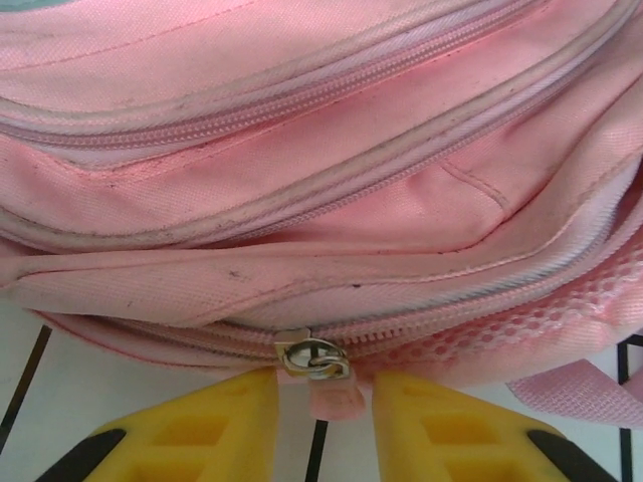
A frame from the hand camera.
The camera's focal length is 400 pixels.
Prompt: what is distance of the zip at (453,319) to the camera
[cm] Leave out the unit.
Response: 8.7

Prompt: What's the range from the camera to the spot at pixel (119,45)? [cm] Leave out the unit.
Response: 10.5

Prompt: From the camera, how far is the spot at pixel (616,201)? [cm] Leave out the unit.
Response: 9.2

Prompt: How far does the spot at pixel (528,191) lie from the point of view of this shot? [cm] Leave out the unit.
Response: 10.7

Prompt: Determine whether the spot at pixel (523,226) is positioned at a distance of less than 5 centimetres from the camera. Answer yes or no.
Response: no

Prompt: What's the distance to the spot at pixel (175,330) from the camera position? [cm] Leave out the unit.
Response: 9.4

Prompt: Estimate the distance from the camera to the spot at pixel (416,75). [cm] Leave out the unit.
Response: 11.8

